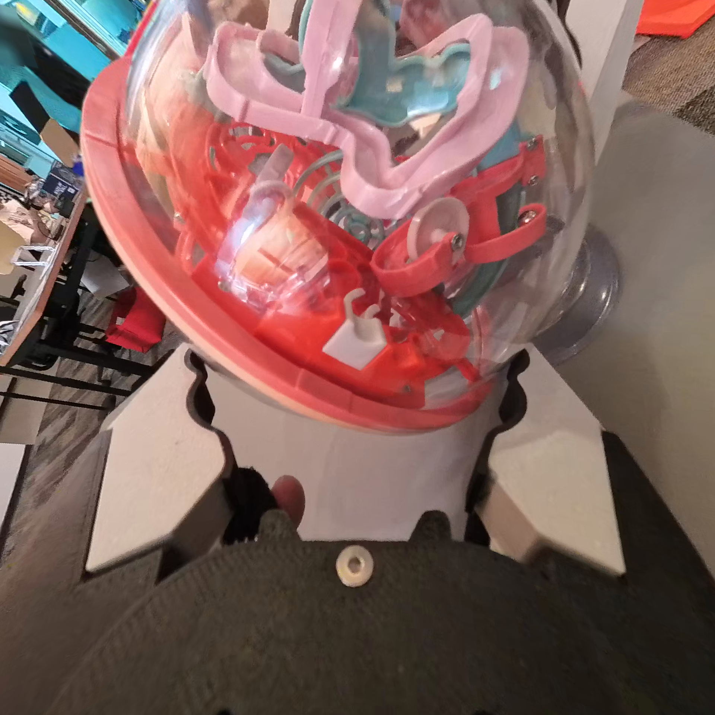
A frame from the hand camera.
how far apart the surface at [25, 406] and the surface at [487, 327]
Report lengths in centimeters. Around 565.9cm.
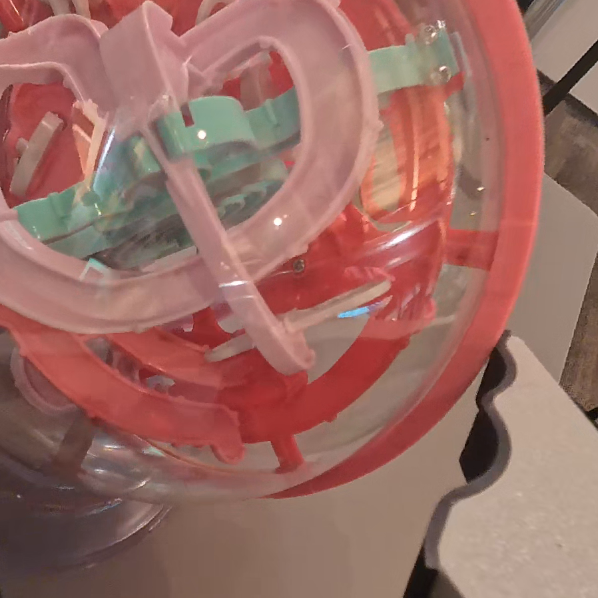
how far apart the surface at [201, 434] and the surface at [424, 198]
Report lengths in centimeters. Around 6.5cm.
